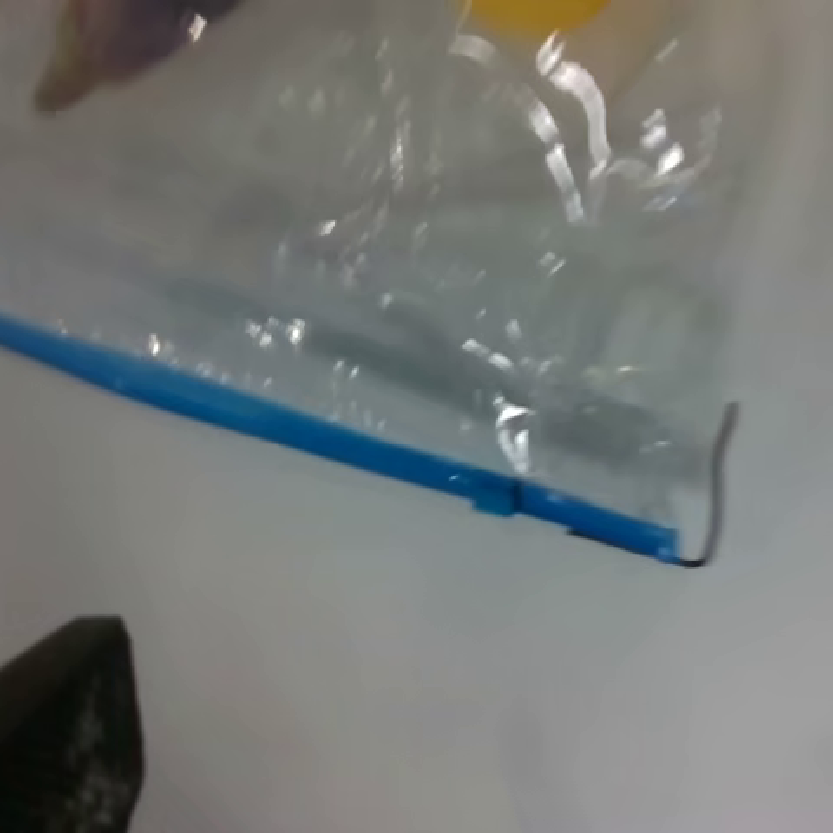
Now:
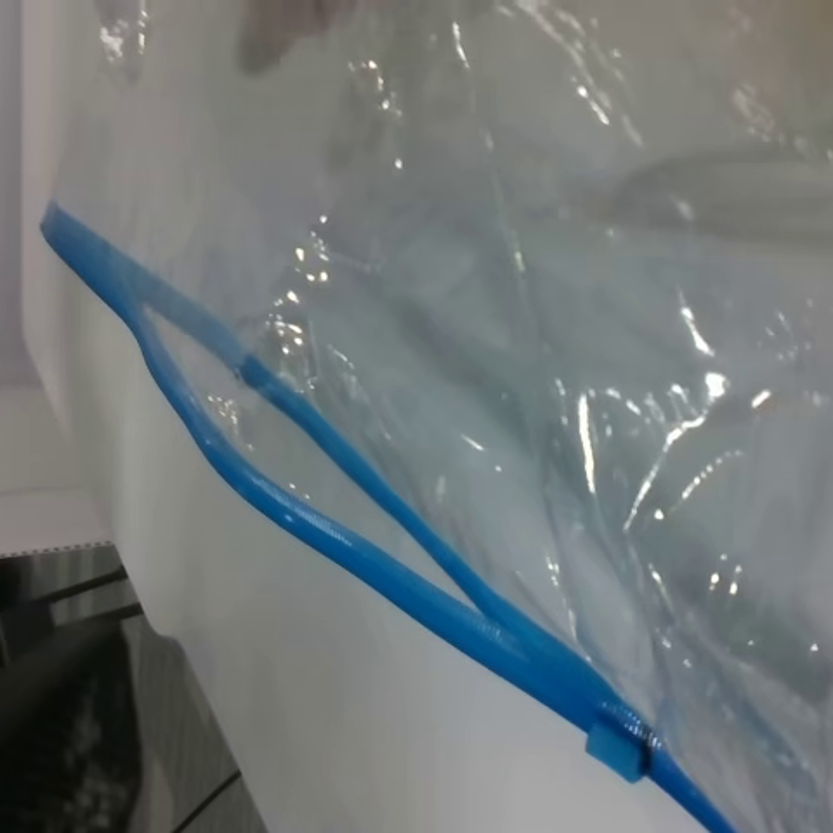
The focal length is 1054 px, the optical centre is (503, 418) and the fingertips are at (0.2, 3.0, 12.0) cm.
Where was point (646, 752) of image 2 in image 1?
[517, 494]
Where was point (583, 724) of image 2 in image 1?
[467, 494]
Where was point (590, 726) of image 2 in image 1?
[473, 493]
